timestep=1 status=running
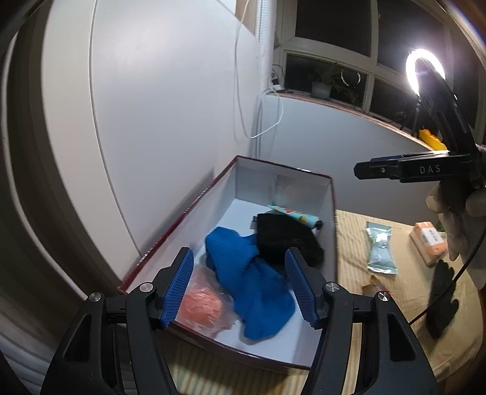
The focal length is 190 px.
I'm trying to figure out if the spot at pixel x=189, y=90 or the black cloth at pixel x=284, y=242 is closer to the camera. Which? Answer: the spot at pixel x=189, y=90
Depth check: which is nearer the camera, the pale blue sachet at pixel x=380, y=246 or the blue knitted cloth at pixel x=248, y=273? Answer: the blue knitted cloth
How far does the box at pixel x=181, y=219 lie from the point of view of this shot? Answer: 21.1 cm
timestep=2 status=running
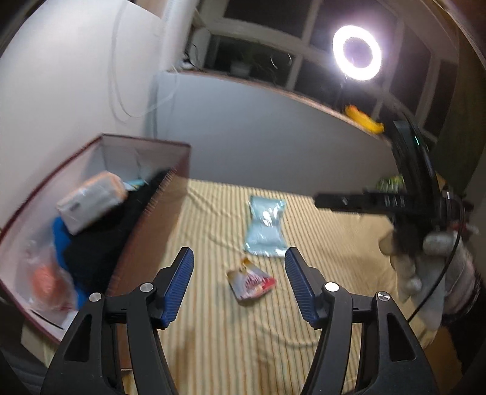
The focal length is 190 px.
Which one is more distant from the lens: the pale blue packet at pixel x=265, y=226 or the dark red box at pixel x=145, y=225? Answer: the pale blue packet
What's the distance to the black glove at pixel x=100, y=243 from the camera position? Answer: 15.2 cm
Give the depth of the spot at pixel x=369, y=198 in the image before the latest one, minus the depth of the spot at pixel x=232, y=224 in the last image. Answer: 36.8 cm
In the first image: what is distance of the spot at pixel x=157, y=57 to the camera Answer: 12.1 cm
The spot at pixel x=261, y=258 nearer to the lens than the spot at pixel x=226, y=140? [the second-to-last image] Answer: yes
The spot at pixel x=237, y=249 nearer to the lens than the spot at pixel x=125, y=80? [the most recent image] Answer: yes
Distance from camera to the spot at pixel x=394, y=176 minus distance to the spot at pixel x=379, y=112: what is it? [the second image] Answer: -37.6 cm
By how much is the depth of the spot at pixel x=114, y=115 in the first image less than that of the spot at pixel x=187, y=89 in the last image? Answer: 41.7 cm
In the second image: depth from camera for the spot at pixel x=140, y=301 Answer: 6.2 cm
